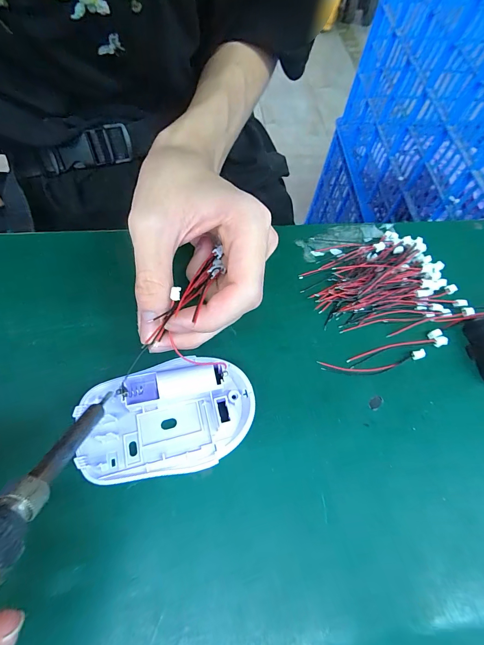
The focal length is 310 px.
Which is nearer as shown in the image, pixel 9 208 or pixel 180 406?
pixel 180 406

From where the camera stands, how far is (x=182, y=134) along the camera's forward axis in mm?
200

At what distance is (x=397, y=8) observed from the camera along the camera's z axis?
22.52 inches

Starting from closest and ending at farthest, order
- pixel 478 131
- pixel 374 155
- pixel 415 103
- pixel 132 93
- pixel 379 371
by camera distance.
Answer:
pixel 379 371
pixel 132 93
pixel 478 131
pixel 415 103
pixel 374 155

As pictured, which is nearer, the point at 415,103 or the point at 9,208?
the point at 9,208

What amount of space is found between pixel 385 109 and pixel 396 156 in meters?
0.116

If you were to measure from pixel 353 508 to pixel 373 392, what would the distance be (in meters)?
0.066

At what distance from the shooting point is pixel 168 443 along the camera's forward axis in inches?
6.71

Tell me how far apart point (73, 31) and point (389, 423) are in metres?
0.322

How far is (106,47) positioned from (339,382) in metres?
0.282

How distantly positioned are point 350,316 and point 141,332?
13.9 centimetres

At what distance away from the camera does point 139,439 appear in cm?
17.0

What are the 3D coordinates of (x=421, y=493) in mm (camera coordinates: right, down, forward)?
(99, 94, 170)

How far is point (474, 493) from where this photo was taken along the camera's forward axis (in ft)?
0.563

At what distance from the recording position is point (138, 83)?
25.6cm

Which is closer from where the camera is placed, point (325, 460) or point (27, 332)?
point (325, 460)

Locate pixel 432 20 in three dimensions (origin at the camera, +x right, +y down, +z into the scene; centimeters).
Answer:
(29.7, -47.1, 48.4)

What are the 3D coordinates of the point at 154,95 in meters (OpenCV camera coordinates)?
(-0.077, -0.200, 0.273)

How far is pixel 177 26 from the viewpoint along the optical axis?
0.725 ft

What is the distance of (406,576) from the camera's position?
0.153m

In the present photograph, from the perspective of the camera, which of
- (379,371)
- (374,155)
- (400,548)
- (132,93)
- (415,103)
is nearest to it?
(400,548)

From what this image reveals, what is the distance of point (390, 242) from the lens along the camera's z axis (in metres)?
0.245

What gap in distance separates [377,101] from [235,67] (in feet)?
1.846
